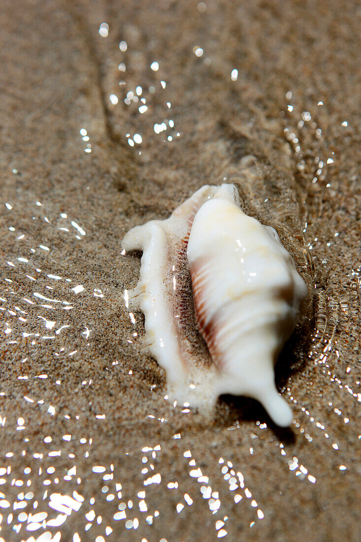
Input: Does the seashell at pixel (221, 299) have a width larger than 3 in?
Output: No
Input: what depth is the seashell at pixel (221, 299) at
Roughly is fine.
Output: 11 cm
